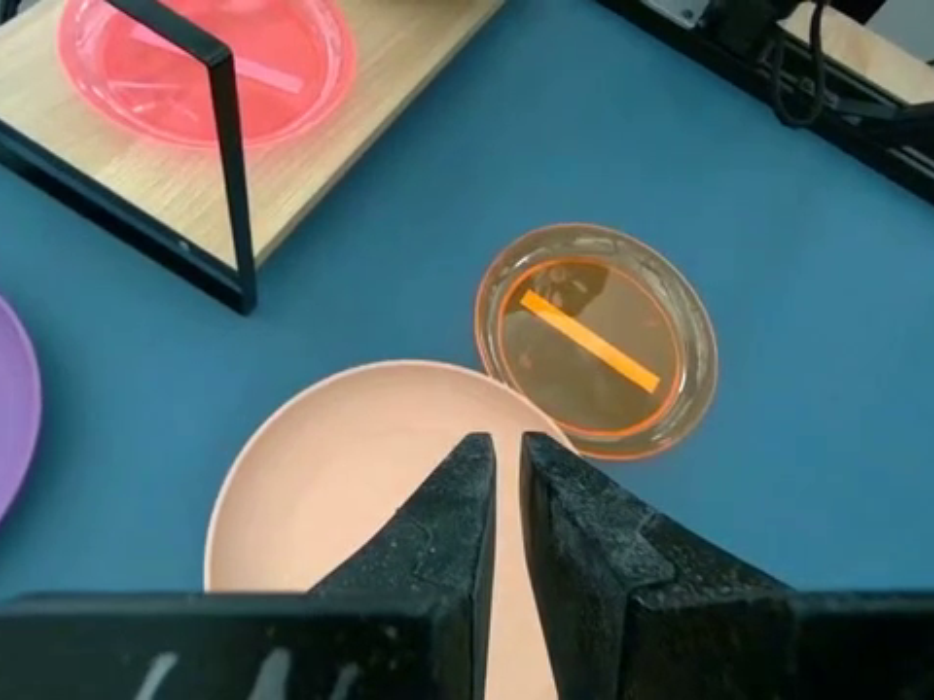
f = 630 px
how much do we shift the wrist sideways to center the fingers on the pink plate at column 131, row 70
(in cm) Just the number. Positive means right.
-19.3
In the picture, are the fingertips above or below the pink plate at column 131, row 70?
below
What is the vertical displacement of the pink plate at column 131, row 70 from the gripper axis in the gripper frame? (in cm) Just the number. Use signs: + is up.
8.6
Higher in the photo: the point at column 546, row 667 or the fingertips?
the fingertips
